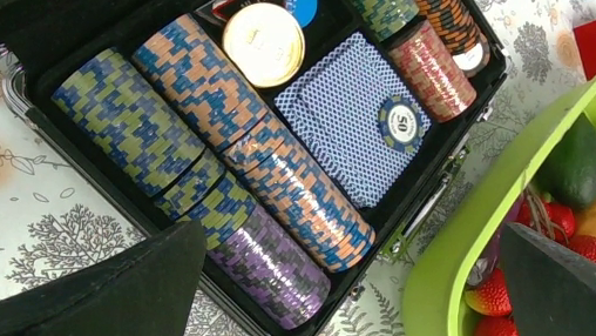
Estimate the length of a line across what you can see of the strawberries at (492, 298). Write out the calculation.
Real size ≈ 3.0 cm
Opposite edges: (481, 283), (505, 315)
Size in the image = √((505 − 481)² + (315 − 283)²) = 40 px
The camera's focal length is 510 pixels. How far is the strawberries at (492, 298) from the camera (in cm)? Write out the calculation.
Distance from the camera = focal length × real size / size in the image = 510 × 3.0 / 40 = 38.2 cm
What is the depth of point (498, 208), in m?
0.329
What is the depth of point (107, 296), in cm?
9.1
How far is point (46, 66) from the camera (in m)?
0.228
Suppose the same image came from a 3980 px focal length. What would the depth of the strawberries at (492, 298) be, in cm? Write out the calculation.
Distance from the camera = focal length × real size / size in the image = 3980 × 3.0 / 40 = 298.5 cm
